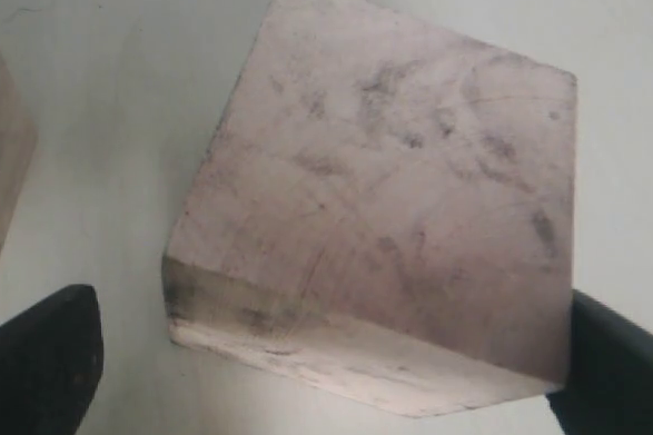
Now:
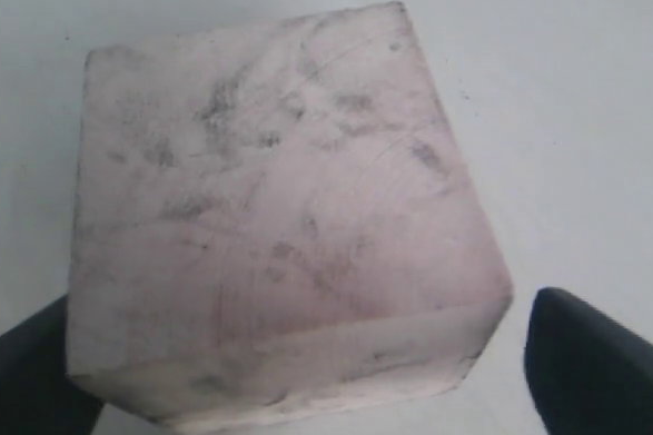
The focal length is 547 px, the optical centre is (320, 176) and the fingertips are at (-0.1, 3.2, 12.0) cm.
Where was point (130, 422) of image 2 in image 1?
[154, 305]
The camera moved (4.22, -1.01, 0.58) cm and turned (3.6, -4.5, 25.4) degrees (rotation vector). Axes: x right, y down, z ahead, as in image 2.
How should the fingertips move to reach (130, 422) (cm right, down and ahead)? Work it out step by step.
In image 1: (154, 305)
Lens distortion: small
With the camera's turn undone = (154, 305) rotated by (-3.6, 4.5, -25.4) degrees = (274, 389)
Shift in x = 274 - 130 = 144 px
Pixels from centre = 274 - 320 = -46 px
Depth = (focal length · move right - pixels from centre · move ahead) / shift = (547 · 4.22 - (-46) · 0.58) / 144 = (2308.34 - (-26.68)) / 144 = 2335.02 / 144 = 16.2 cm
Right of the camera ≈ -5.5 cm
Down from the camera ≈ 7.2 cm
From the fingertips = (right, down, depth) - fingertips = (-5.5, 7.2, 16.2) - (-0.1, 3.2, 12.0) = (-5.4, 4.0, 4.2) cm
Between the fingers? no
